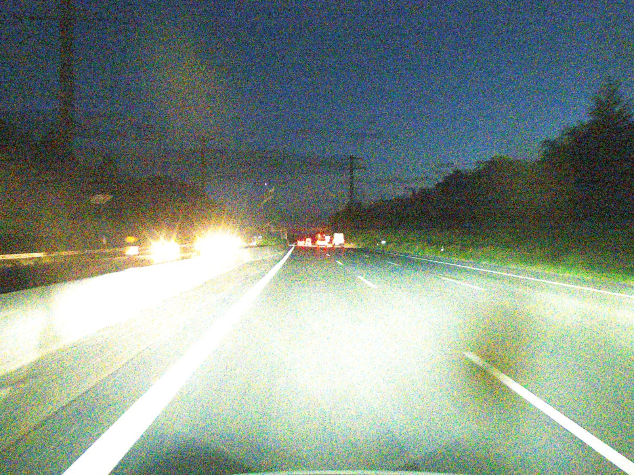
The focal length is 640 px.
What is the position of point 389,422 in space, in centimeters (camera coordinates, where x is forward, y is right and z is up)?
(534, 61, -147)

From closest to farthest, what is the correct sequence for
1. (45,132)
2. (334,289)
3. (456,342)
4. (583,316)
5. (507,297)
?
(456,342), (583,316), (507,297), (334,289), (45,132)

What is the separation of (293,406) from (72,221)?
72099mm

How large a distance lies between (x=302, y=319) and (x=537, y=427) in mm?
6923

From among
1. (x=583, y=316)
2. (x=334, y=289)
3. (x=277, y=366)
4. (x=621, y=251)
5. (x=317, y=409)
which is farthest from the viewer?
(x=621, y=251)

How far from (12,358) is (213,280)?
15251mm

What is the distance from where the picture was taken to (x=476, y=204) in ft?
222

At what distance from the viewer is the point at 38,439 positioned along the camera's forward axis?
4.81 m

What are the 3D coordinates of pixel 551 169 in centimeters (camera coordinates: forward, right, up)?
(5156, 1901, 526)

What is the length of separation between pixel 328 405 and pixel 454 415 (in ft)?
3.72

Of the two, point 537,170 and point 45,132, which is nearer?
point 537,170

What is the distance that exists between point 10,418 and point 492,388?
453 cm

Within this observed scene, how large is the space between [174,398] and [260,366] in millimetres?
1603

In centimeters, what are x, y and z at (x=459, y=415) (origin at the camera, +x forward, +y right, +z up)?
(561, 126, -149)

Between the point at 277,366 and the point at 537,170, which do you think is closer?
the point at 277,366

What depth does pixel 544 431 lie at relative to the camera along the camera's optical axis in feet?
17.1

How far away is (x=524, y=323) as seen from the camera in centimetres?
1183

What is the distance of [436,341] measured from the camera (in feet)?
31.5

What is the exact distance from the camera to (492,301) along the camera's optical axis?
1597 cm

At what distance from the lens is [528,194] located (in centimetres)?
5385

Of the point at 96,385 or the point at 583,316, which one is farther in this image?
the point at 583,316

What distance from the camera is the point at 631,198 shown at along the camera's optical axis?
36.9m

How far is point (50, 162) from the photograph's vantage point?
2939 inches
